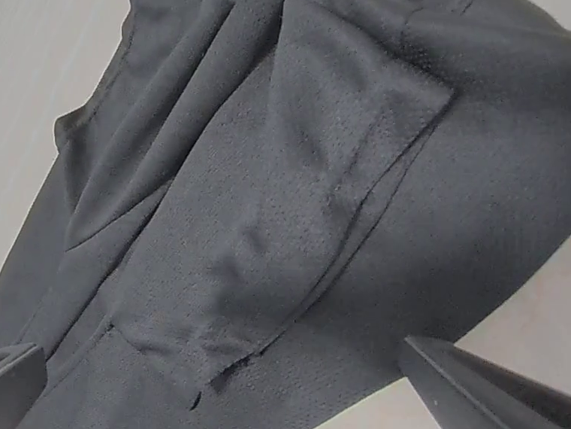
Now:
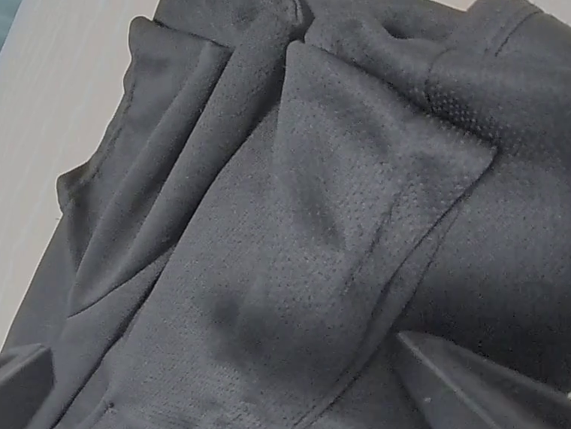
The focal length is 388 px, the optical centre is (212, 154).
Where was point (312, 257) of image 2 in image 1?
[300, 177]
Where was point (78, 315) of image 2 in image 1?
[75, 249]
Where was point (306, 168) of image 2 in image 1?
[296, 102]
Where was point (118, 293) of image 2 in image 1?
[116, 225]
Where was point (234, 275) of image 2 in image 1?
[229, 199]
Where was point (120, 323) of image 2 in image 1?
[117, 252]
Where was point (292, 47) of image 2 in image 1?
[289, 0]
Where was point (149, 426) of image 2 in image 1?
[148, 337]
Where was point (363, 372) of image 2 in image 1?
[340, 276]
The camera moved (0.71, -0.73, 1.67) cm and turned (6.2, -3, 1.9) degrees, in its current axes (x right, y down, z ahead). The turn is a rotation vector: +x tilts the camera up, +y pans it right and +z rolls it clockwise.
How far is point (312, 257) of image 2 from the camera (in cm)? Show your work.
Same point in image 1: (300, 177)
Lens distortion: small
With the camera's turn undone = (300, 177) rotated by (-6.2, 3, -1.9) degrees = (324, 217)
Shift in y = 217 - 257 = -40 px
Pixels from centre = 217 - 154 = 63 px
Depth = (focal length · move down - pixels from centre · move ahead) / shift = (388 · (-0.73) - 63 · 1.67) / (-40) = (-283.24 - 105.21) / (-40) = -388.45 / (-40) = 9.7 cm
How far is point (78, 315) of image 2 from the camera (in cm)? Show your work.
Same point in image 1: (75, 249)
Lens distortion: too large to triangulate
Estimated depth ≈ 20.3 cm
